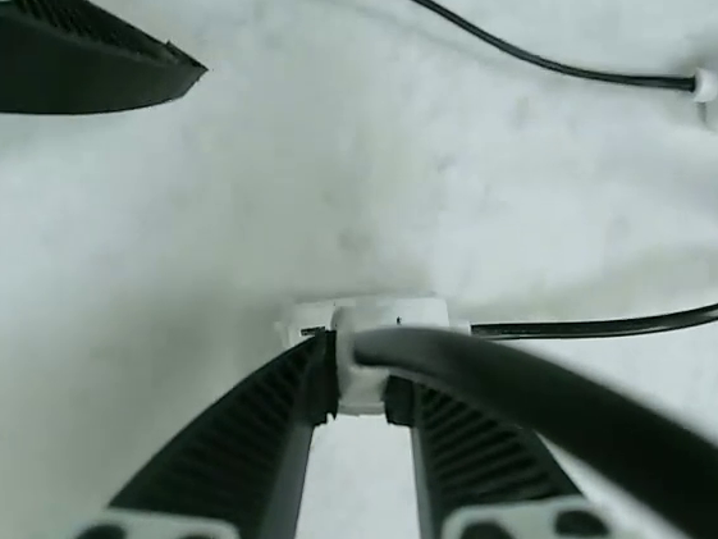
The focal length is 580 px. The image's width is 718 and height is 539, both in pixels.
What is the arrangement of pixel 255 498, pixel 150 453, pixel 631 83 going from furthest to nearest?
1. pixel 631 83
2. pixel 150 453
3. pixel 255 498

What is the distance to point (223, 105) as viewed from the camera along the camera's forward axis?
0.667 ft

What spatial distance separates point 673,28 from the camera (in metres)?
0.217

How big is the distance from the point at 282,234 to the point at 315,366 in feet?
0.288

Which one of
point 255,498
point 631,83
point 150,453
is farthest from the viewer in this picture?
point 631,83

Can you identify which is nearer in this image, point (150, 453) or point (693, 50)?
point (150, 453)

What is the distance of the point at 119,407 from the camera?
0.605 feet

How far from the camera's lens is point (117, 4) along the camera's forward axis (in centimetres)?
20.7

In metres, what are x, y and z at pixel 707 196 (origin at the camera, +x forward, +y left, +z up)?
(0.206, -0.125, 0.026)

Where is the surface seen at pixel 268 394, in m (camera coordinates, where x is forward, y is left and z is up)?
(0.107, 0.017, -0.023)

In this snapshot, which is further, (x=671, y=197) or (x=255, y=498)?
(x=671, y=197)

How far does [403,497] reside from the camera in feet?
0.605

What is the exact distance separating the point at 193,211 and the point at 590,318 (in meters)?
0.139

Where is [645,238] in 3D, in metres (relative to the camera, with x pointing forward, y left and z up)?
(0.202, -0.100, 0.011)

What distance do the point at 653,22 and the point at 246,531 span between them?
22.7cm

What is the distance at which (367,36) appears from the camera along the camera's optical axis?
21.2 cm

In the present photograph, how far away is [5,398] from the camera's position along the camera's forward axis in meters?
0.183

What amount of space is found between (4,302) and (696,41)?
0.260 metres

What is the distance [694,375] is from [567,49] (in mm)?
124

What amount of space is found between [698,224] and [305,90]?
0.147 m

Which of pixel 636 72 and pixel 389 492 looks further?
pixel 636 72

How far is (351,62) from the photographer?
8.25 inches

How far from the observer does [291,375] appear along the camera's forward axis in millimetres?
113
